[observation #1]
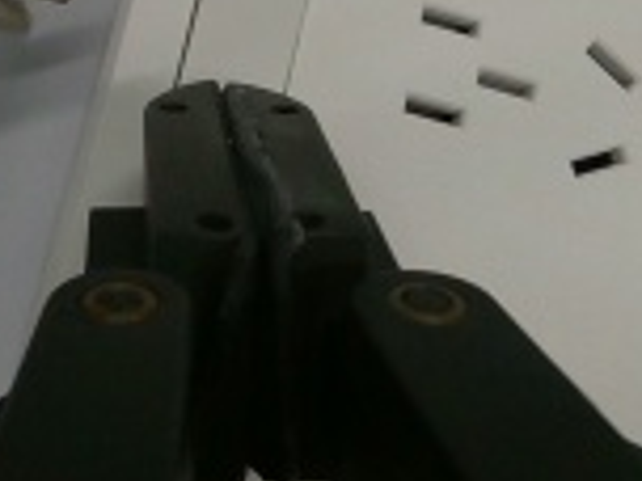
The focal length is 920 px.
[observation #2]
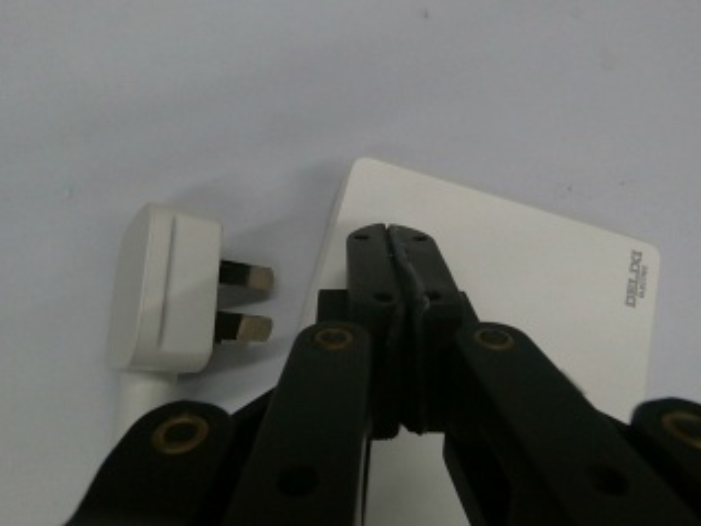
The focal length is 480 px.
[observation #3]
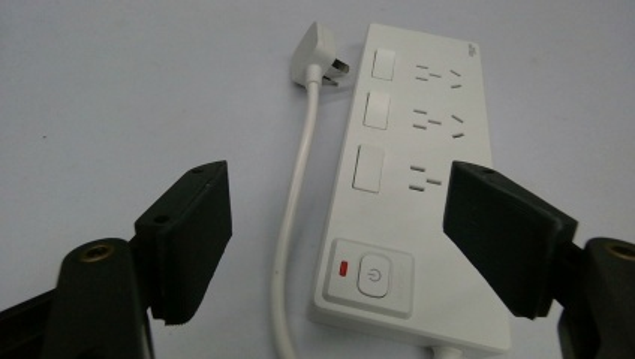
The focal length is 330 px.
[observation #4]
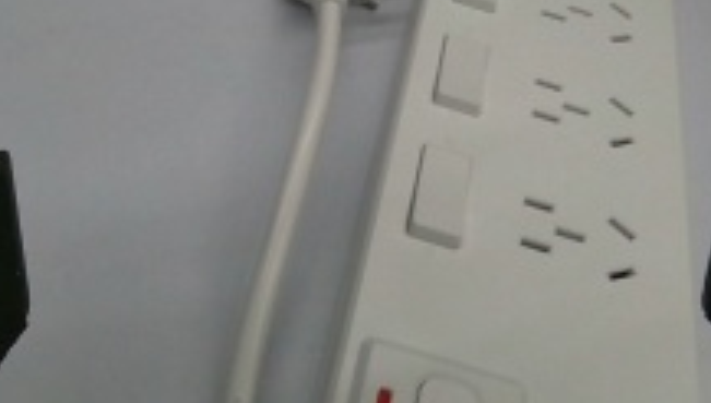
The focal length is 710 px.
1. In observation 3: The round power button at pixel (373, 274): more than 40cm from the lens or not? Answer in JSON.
{"answer": false}
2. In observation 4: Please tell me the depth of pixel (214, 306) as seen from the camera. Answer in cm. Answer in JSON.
{"answer_cm": 18.6}
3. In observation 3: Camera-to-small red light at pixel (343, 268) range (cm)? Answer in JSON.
{"answer_cm": 14.5}
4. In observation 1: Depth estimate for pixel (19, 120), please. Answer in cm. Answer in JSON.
{"answer_cm": 13.1}
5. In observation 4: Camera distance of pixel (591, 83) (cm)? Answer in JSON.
{"answer_cm": 22.3}
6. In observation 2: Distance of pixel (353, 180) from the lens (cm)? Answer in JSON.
{"answer_cm": 11.8}
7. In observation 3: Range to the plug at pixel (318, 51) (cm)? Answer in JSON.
{"answer_cm": 21.3}
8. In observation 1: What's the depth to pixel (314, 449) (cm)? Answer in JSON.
{"answer_cm": 8.3}
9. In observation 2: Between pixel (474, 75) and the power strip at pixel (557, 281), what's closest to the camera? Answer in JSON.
{"answer": "power strip at pixel (557, 281)"}
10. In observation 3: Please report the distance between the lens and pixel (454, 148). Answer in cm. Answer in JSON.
{"answer_cm": 19.0}
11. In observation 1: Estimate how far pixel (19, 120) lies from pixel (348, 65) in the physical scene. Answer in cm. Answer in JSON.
{"answer_cm": 5.0}
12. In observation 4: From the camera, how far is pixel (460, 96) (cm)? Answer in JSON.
{"answer_cm": 20.5}
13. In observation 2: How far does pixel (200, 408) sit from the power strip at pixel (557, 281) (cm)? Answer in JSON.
{"answer_cm": 9.2}
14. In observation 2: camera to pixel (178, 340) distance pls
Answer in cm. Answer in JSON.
{"answer_cm": 9.7}
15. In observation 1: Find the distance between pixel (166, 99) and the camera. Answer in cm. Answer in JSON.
{"answer_cm": 10.1}
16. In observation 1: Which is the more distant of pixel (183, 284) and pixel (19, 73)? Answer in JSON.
{"answer": "pixel (19, 73)"}
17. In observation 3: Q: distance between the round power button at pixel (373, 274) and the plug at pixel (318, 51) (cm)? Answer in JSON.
{"answer_cm": 14.6}
